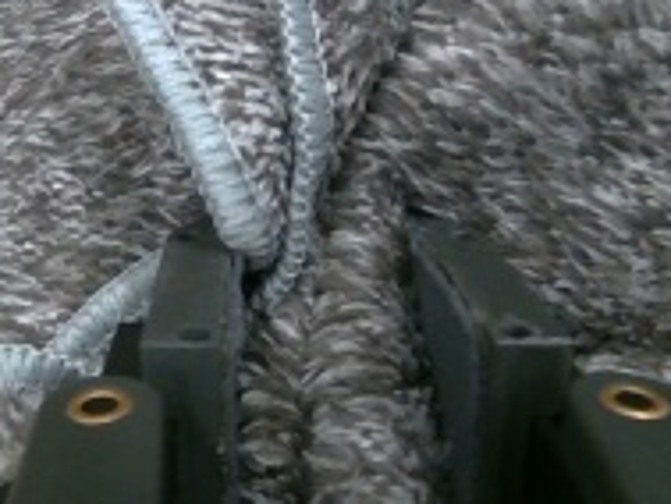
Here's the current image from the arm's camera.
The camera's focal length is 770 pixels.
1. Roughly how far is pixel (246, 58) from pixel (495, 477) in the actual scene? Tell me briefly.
roughly 5.3 centimeters
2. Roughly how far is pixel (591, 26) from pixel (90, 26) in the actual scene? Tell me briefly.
roughly 7.1 centimeters
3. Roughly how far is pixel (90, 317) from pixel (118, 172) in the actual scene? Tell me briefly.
roughly 2.0 centimeters
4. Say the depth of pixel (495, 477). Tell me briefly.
Roughly 7.8 centimeters.
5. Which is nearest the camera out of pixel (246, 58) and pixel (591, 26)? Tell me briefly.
pixel (246, 58)
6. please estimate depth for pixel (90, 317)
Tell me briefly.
Roughly 8.6 centimeters from the viewpoint.
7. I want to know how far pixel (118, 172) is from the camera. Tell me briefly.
Estimated at 9.5 centimeters.
